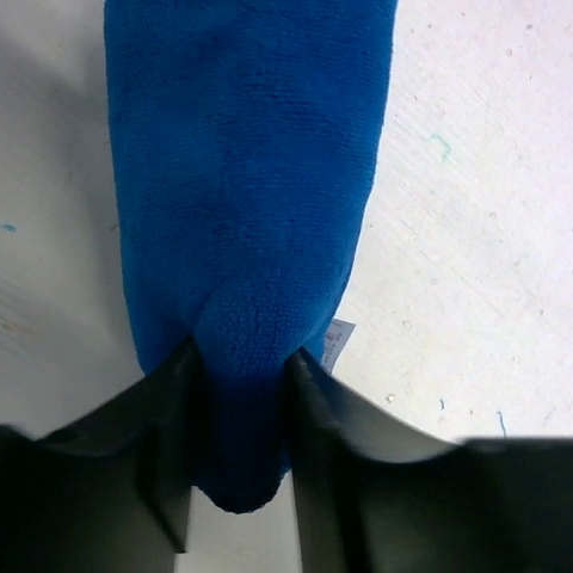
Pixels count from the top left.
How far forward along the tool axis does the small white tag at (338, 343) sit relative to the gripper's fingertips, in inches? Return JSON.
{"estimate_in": 1.4}
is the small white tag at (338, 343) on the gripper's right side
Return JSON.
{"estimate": true}
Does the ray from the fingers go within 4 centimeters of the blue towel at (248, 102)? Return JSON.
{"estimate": false}
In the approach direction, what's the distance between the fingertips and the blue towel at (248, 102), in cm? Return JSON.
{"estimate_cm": 3.1}
